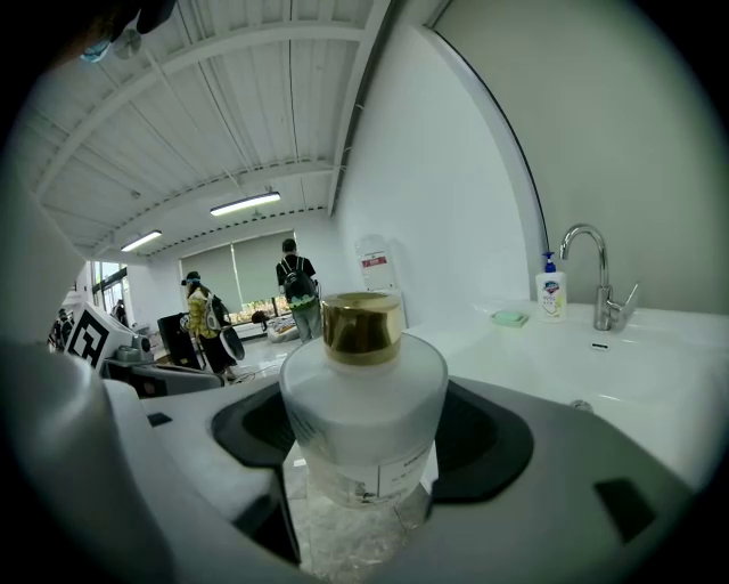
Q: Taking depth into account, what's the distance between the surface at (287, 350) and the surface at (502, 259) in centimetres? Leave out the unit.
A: 325.0
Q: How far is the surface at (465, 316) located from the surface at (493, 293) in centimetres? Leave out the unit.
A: 15.9
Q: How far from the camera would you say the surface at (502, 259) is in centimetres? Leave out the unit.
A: 54.5
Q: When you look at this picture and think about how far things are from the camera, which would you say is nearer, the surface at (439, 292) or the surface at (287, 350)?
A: surface at (439, 292)
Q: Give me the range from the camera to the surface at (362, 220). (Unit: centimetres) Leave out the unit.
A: 208.4
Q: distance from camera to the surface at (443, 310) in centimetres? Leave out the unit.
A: 96.7
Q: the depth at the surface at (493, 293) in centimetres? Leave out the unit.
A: 61.6
